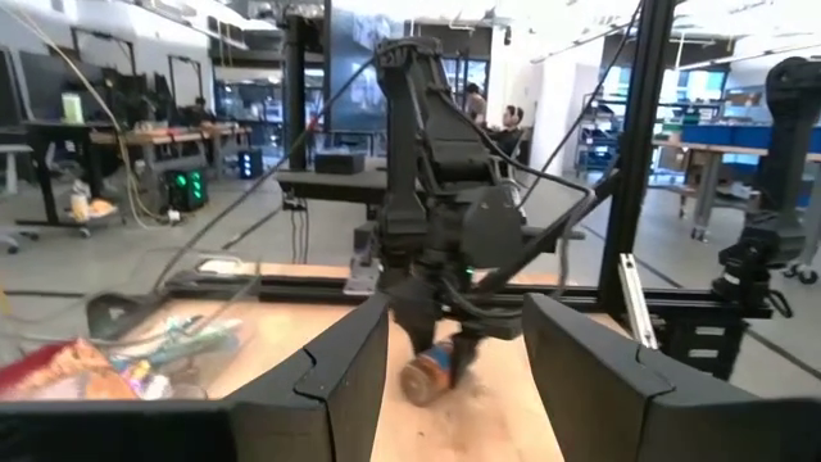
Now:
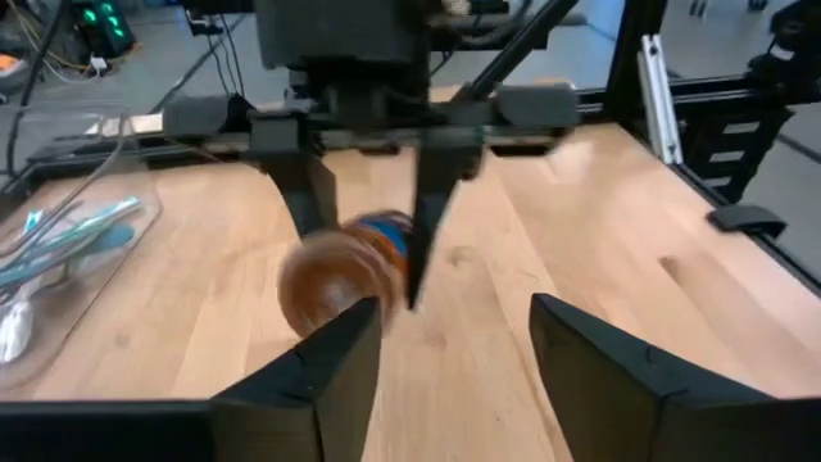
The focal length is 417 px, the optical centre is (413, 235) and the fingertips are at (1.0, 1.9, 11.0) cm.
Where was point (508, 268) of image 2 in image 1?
[517, 405]
